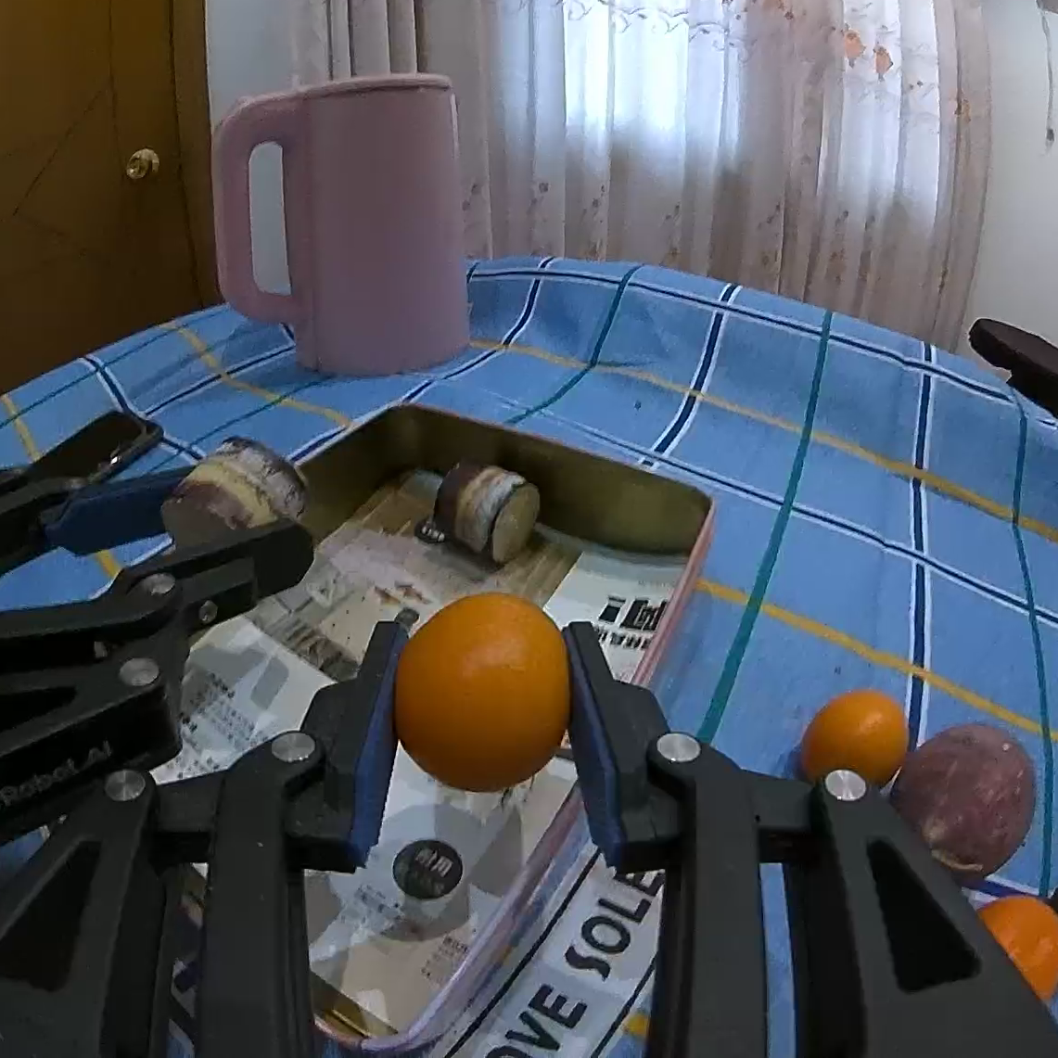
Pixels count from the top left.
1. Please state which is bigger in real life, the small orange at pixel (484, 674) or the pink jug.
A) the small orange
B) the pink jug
B)
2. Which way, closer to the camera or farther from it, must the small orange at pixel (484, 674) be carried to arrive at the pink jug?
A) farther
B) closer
A)
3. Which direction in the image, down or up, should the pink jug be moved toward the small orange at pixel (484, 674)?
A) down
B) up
A)
